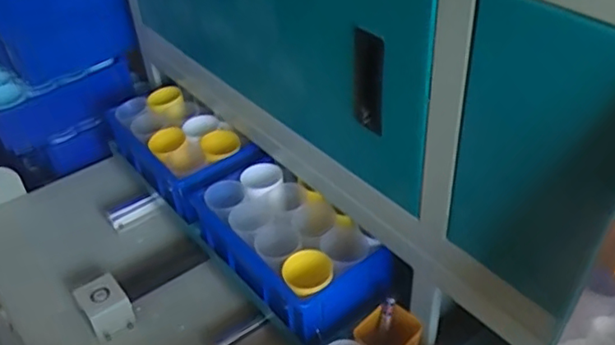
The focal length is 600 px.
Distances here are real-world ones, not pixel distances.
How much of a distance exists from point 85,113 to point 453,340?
0.764 m

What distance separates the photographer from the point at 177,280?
0.931 metres

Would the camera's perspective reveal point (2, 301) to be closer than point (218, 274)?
No

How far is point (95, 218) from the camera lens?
1.067 metres

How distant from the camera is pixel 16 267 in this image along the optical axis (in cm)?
107.8

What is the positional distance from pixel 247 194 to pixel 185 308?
20.4 cm

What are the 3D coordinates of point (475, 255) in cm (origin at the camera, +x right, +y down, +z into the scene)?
(17.5, 8.7, 62.8)

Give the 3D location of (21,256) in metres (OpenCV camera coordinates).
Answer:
(-0.511, 0.151, 1.079)

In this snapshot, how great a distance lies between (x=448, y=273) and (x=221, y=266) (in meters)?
0.360

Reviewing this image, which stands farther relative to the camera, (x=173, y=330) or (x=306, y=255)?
(x=173, y=330)

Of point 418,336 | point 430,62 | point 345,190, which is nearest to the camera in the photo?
point 430,62

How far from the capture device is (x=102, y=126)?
1.152m

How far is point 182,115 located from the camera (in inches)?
40.40

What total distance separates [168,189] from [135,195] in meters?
0.062

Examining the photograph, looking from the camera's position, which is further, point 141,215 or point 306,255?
point 141,215

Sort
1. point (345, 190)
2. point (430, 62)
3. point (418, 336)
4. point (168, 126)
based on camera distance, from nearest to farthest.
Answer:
point (430, 62), point (418, 336), point (345, 190), point (168, 126)

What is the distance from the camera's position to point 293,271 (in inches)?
30.02

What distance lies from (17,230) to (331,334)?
0.629 m

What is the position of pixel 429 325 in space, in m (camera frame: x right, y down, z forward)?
(0.153, 0.192, 0.756)

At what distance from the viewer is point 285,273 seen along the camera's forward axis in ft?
2.488

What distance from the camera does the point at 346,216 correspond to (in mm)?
814

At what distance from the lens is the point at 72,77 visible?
1101 mm

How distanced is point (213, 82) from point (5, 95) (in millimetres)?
372
